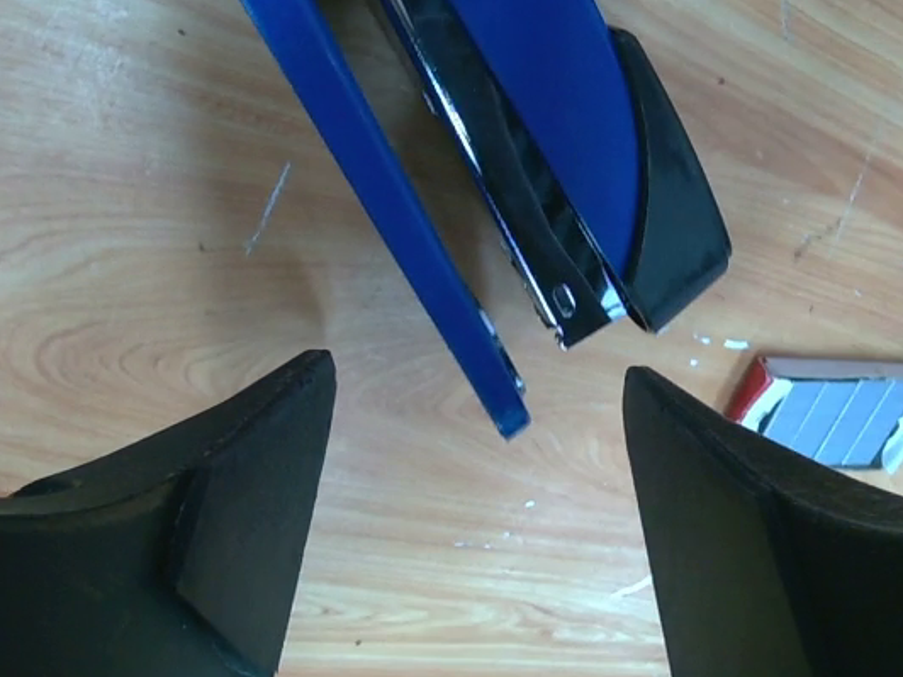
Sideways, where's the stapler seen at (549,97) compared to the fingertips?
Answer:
0.012 m right
